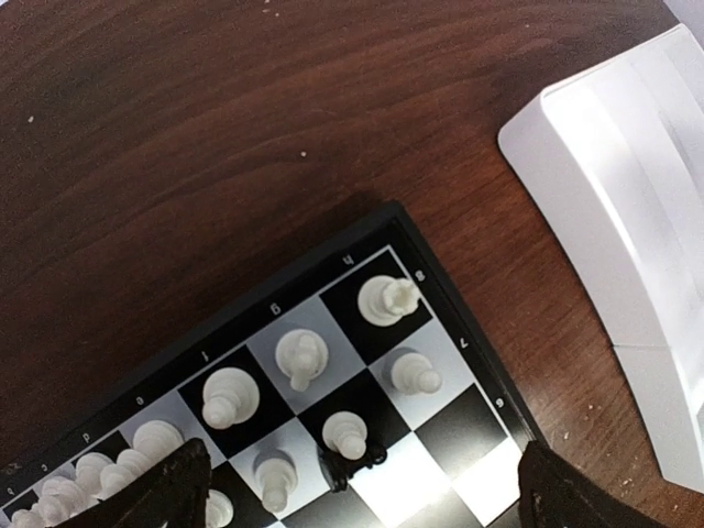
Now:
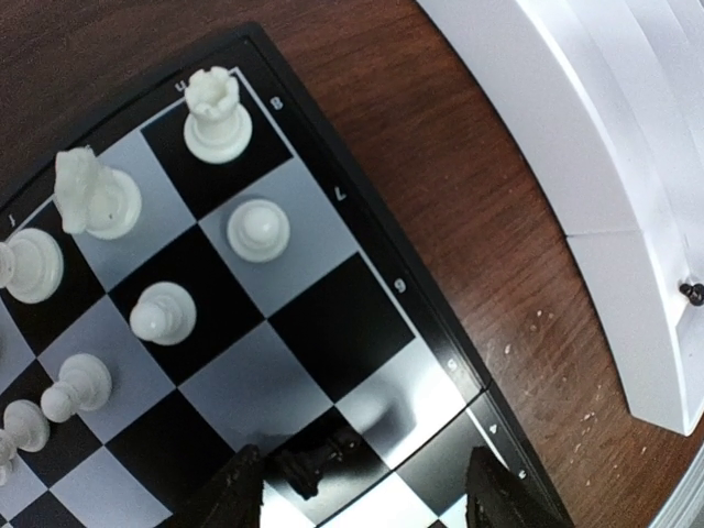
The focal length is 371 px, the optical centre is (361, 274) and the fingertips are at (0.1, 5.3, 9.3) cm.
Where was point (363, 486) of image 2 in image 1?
out of view
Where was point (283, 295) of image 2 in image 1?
[424, 414]
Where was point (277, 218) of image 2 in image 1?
[428, 367]
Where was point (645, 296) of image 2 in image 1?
[672, 392]
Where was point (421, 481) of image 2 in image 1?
out of view
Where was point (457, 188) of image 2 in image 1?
[536, 320]
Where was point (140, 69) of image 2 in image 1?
[296, 226]
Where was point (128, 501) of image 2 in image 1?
out of view
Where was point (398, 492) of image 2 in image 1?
out of view
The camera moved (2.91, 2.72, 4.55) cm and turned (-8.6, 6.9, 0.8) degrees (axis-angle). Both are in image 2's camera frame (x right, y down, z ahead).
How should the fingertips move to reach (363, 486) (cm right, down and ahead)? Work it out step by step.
Match in image 1: out of view, so can't triangulate
Depth ≈ 10.6 cm
Right of the camera ≈ 0.1 cm
Down from the camera ≈ 6.8 cm
From the fingertips = (right, down, depth) - fingertips = (0.1, 6.8, 10.6) - (0.1, 5.3, 9.3) = (0.0, 1.5, 1.3) cm
Would closing now pinch that exact spot? no
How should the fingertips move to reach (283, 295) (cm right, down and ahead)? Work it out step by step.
Match in image 1: (424, 414)
Lens distortion: small
Without the rotation = (424, 414) rotated by (8.6, -6.9, -0.8) degrees = (378, 351)
Parallax in x = 378 - 283 = 95 px
Pixels from centre = 378 - 361 = 17 px
Depth = (focal length × move right - pixels from centre × move ahead) / parallax = (371 × 2.91 - 17 × 4.55) / 95 = (1079.61 - 77.35) / 95 = 1002.26 / 95 = 10.6 cm
Right of the camera = (x - centre x) × depth / focal length = (283 - 361) × 10.6 / 371 = -2.2 cm
Down from the camera = (y - centre y) × depth / focal length = (295 - 274) × 10.6 / 371 = 0.6 cm
From the fingertips = (right, down, depth) - fingertips = (-2.2, 0.6, 10.6) - (0.1, 5.3, 9.3) = (-2.3, -4.7, 1.3) cm
Would closing now pinch that exact spot? no
